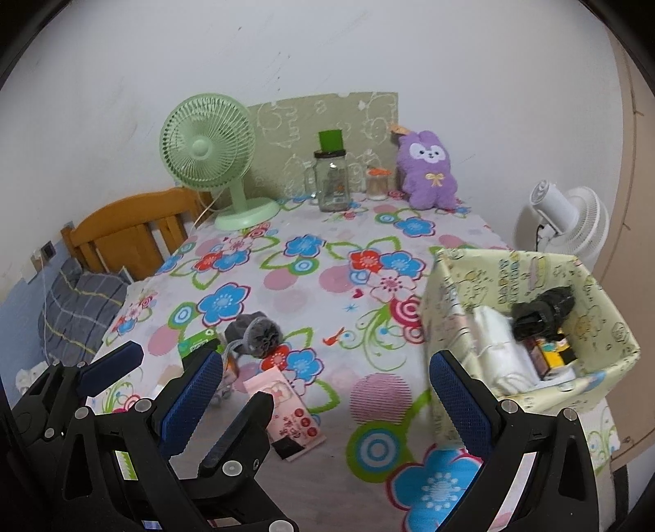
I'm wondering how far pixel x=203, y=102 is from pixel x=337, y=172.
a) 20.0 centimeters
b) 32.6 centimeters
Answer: b
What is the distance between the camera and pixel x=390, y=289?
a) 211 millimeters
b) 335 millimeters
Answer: b
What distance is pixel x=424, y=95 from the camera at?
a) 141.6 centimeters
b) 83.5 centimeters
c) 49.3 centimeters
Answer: c
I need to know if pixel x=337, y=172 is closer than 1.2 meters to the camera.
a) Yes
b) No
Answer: a
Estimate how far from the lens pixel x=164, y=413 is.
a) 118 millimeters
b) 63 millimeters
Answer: b
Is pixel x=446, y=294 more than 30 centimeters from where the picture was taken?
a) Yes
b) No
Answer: b
